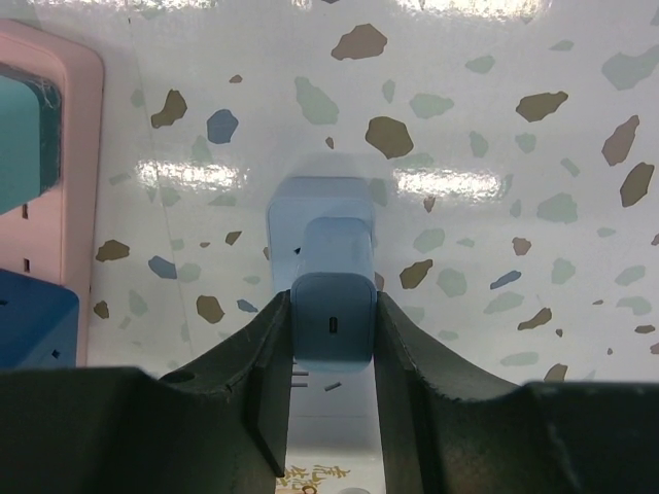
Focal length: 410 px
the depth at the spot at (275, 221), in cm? The spot at (275, 221) has a depth from the camera of 16.2 cm.
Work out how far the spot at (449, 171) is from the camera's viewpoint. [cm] The spot at (449, 171) sits 17.8 cm from the camera.
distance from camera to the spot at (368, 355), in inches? Measured from the camera, the spot at (368, 355) is 3.5 in away.
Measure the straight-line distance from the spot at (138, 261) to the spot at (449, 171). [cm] The real-world distance between the spot at (138, 261) and the spot at (449, 171) is approximately 15.8 cm.
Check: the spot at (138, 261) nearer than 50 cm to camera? Yes
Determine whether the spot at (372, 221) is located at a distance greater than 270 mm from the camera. No
